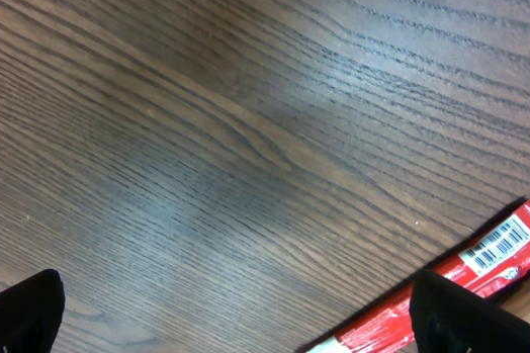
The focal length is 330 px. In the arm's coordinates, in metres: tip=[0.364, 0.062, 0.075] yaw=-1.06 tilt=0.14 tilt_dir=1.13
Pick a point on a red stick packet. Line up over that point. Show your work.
Red stick packet: pixel (512, 250)
Where the gripper would land: (243, 183)
Error right in the picture ≈ 0.136 m
Error up in the picture ≈ -0.027 m
Picture right, in the arm's axes = (cos(yaw), sin(yaw)) = (cos(-1.06), sin(-1.06)) = (0.489, -0.872)
Picture up, in the arm's axes = (-sin(yaw), cos(yaw)) = (0.872, 0.489)
Move = error right × picture right + error up × picture up = 0.136 × (0.489, -0.872) + (-0.027) × (0.872, 0.489) = (0.043, -0.132) m
New position = tip + move = (0.364, 0.062) + (0.043, -0.132) = (0.407, -0.070) m
Distance to move = √(0.043² + (-0.132)²) = 0.139 m
Lined up before the move (within 0.02 m)? 0.139 ≥ 0.02, so no
